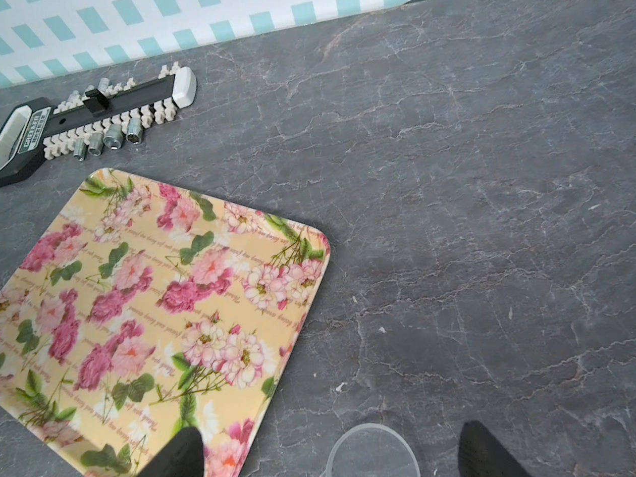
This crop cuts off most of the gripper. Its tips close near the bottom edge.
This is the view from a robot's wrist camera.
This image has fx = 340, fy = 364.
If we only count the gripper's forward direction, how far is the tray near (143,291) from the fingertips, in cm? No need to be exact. 20 cm.
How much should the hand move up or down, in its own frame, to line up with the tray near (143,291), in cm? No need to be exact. Down by 7 cm.
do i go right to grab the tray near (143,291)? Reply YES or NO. NO.
